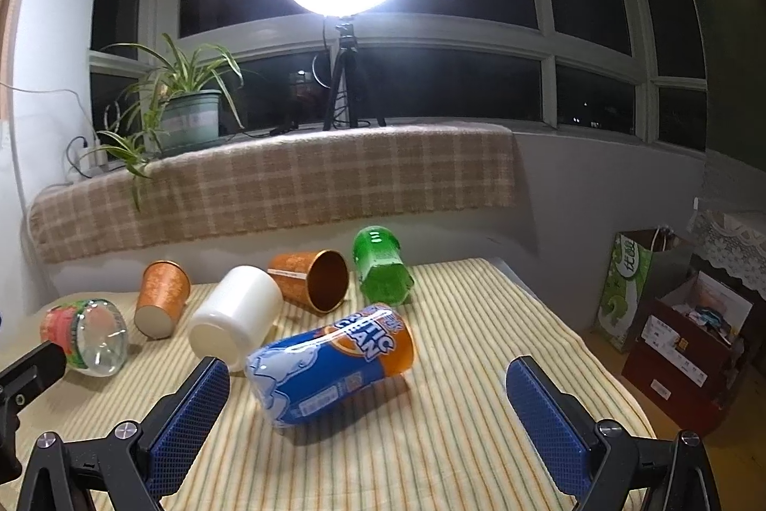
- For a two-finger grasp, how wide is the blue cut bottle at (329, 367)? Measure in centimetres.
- It's about 5.5 cm across.
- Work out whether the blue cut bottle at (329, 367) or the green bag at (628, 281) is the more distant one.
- The green bag.
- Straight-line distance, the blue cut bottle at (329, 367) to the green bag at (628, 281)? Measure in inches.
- Somewhere around 25.4 in.
